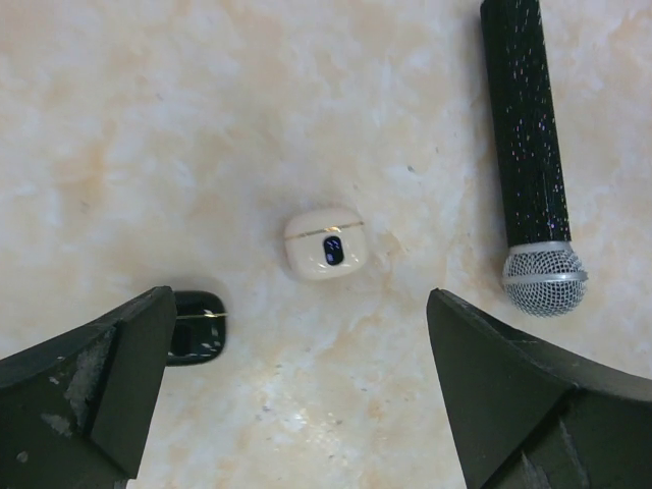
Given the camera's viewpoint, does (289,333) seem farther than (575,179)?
No

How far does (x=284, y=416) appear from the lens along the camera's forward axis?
286 mm

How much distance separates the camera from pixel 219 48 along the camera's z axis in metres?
0.298

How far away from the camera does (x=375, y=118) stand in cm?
32.0

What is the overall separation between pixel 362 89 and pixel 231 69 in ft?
0.307

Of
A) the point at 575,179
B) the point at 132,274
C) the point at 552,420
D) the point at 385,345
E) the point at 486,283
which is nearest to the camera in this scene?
the point at 552,420

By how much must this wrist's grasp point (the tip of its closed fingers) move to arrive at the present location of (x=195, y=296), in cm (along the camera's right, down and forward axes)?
(-6.9, 1.2, 11.2)

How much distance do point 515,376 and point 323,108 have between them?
0.256 metres

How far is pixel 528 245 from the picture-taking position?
11.78 inches

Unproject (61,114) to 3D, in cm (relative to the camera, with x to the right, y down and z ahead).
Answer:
(-17.0, -8.4, 27.0)

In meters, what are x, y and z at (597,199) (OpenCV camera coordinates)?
(0.212, -0.036, 0.357)

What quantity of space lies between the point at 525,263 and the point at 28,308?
0.316m

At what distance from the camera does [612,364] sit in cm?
34.6

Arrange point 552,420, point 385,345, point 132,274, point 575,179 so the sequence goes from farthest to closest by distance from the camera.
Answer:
point 575,179
point 385,345
point 132,274
point 552,420

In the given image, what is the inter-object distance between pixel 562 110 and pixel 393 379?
0.248m

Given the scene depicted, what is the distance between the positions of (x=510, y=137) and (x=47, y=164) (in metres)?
0.309

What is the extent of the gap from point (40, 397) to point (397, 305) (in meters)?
0.258

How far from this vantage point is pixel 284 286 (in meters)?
0.293

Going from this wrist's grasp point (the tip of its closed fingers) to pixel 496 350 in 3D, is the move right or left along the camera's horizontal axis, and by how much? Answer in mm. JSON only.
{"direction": "right", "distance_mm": 47}

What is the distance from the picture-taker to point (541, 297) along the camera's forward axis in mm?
290

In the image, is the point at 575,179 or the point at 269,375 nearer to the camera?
the point at 269,375

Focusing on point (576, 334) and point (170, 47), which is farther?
point (576, 334)

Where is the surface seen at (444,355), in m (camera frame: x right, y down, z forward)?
(0.035, 0.033, 0.135)

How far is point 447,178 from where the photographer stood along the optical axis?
32.8cm

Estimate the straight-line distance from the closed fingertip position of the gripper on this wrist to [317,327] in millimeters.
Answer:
152

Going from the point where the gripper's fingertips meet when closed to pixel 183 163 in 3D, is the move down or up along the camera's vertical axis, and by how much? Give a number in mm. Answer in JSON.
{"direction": "up", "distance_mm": 73}

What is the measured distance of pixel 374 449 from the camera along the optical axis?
0.975 ft
